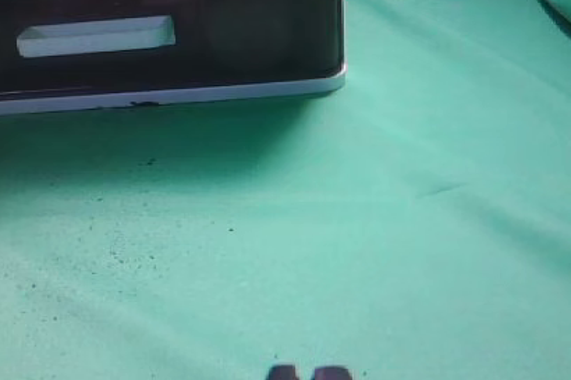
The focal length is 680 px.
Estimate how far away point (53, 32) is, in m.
0.453
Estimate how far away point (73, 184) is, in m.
0.426
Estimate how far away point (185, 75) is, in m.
0.484
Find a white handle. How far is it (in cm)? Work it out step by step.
Position in the image: (141, 32)
Endpoints: (17, 43), (172, 31)
Apparent size = √((172 - 17)² + (43 - 31)²) = 155 px
Real size ≈ 9.9 cm
Distance = focal length × real size / apparent size = 680 × 9.9 / 155 = 43.4 cm
